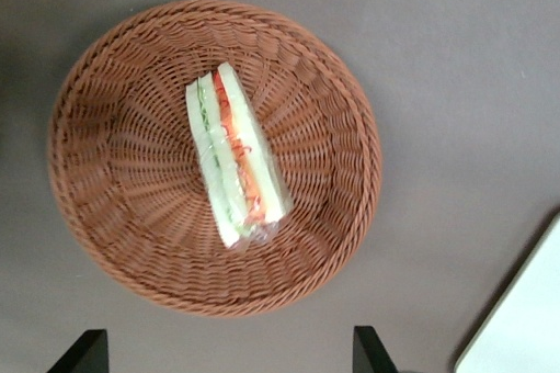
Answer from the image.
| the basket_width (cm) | 29 |
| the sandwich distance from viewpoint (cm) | 33 |
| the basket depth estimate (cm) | 42 |
